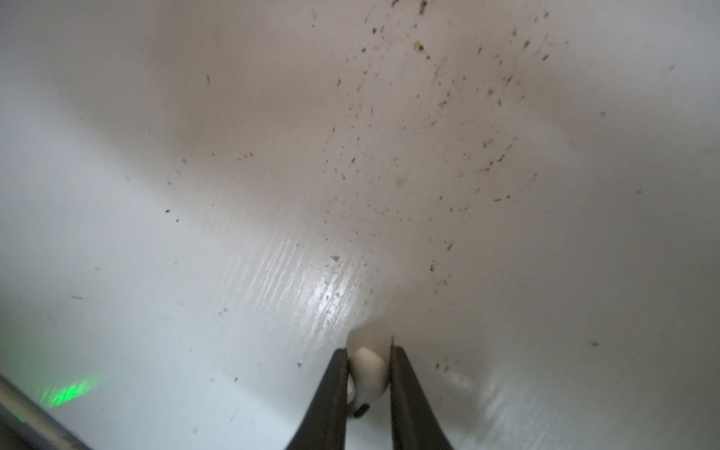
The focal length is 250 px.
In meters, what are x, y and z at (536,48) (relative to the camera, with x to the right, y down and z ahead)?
(0.058, -0.055, 0.088)

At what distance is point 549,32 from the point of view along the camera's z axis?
0.09 metres

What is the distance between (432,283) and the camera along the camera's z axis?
95 millimetres

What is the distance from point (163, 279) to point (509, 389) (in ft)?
0.48

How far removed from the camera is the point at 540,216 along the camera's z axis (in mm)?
88

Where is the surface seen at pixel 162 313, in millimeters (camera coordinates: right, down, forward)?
(-92, 40, 112)

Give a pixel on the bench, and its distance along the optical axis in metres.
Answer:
[195, 195], 0.108 metres

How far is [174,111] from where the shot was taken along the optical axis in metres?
0.11

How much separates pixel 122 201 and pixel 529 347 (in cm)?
17.7

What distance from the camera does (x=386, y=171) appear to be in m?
0.10

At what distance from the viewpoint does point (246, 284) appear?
0.10 metres

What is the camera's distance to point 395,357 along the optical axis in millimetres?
92

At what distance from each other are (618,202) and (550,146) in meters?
0.03

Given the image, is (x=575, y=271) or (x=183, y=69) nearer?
(x=575, y=271)

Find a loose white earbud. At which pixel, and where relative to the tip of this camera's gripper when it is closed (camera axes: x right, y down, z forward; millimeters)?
(368,370), offset (1, 2, -2)

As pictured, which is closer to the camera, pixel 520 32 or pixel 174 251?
pixel 520 32

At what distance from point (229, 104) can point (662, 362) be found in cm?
18.0

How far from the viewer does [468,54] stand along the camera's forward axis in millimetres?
91
